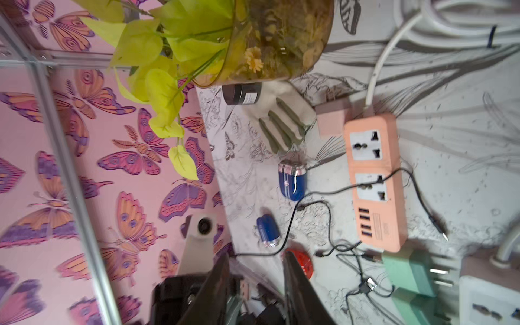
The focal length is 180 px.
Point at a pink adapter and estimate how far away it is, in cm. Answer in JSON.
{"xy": [331, 121], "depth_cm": 25.4}
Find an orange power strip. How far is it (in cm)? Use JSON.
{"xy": [371, 180], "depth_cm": 22.7}
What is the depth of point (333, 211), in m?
0.32
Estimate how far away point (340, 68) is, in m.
0.26
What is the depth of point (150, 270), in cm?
61.8
